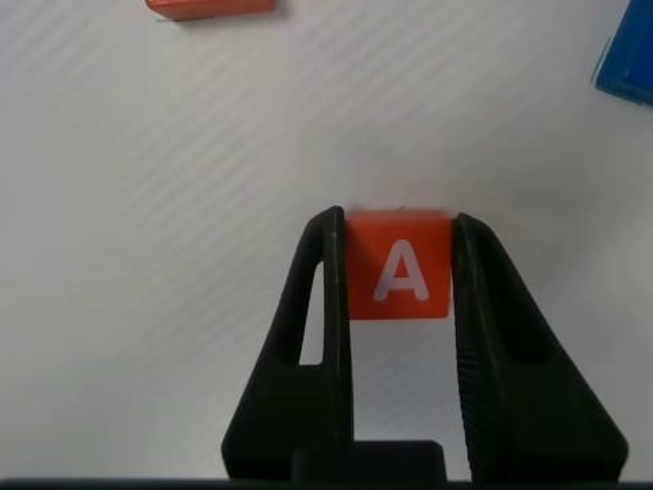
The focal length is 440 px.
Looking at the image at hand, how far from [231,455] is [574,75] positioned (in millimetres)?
129

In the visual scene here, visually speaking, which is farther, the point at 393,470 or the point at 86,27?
the point at 86,27

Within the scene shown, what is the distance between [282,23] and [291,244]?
0.063m

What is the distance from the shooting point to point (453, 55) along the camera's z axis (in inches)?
4.79

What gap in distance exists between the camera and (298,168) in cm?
13.3

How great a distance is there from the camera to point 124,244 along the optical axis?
0.142m

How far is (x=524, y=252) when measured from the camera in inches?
5.33

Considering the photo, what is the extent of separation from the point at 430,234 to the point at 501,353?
0.153ft

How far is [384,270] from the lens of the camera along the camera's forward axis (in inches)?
4.78

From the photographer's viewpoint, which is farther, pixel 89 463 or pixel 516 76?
pixel 89 463

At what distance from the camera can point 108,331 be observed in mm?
151

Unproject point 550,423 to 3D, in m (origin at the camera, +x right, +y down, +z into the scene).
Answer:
(0.034, 0.027, 0.065)

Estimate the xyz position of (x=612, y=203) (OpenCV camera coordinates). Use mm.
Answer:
(89, -13, 130)

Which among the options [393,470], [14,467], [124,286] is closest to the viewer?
[393,470]

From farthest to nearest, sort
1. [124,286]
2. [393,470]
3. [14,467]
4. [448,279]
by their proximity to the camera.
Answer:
[14,467], [124,286], [448,279], [393,470]

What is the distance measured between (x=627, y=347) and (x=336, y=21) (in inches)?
5.54

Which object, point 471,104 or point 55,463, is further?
point 55,463

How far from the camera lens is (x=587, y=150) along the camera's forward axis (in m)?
0.126

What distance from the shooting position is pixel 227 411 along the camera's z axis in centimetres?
15.6

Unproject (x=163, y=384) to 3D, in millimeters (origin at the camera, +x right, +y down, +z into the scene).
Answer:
(-55, 48, 155)

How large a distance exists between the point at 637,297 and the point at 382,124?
0.101 m

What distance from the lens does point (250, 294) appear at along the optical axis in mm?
144

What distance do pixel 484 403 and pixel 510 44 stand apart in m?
0.098
